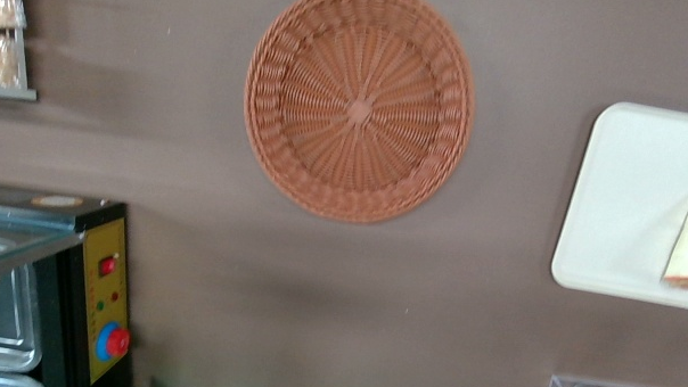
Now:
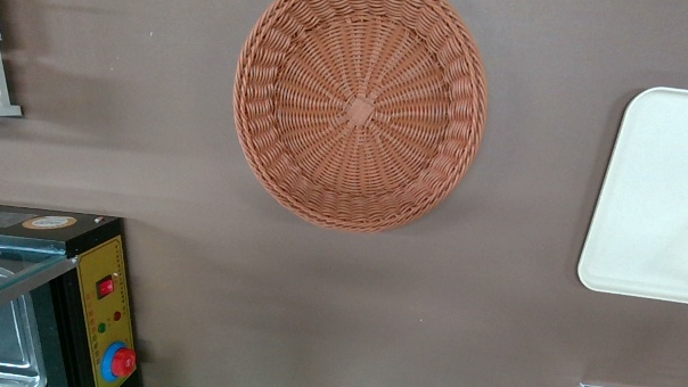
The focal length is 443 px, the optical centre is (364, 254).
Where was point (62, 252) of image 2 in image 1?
[70, 226]
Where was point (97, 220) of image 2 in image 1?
[103, 202]
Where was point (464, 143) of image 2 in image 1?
[452, 144]
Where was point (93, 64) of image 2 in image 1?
[111, 56]
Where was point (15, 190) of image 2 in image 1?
[22, 172]
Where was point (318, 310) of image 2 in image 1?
[309, 298]
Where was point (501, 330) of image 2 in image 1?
[481, 323]
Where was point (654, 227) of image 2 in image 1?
[619, 229]
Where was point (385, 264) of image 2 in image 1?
[375, 256]
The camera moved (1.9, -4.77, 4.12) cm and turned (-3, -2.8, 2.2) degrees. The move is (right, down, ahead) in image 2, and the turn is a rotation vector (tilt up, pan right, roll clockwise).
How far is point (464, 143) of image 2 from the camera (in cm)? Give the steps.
Match in image 1: (452, 144)
Lens distortion: small
Corrected for the turn = (452, 144) rotated by (3, 2.8, -2.2) degrees = (471, 114)
Disparity in y = 114 − 143 = -29 px
Pixels from centre = 114 − 254 = -140 px
Depth = (focal length × move down − pixels from centre × move ahead) ÷ disparity = (443 × (-4.77) − (-140) × 4.12) ÷ (-29) = (-2113.11 − (-576.8)) ÷ (-29) = -1536.31 ÷ (-29) = 53.0 cm
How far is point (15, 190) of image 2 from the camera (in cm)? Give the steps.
Match in image 1: (22, 172)
Lens distortion: small
Corrected for the turn = (22, 172) rotated by (3, 2.8, -2.2) degrees = (49, 164)
Disparity in x = 49 − 15 = 34 px
Pixels from centre = 49 − 364 = -315 px
Depth = (focal length × move right − pixels from centre × move ahead) ÷ disparity = (443 × 1.9 − (-315) × 4.12) ÷ 34 = (841.7 − (-1297.8)) ÷ 34 = 2139.5 ÷ 34 = 62.9 cm
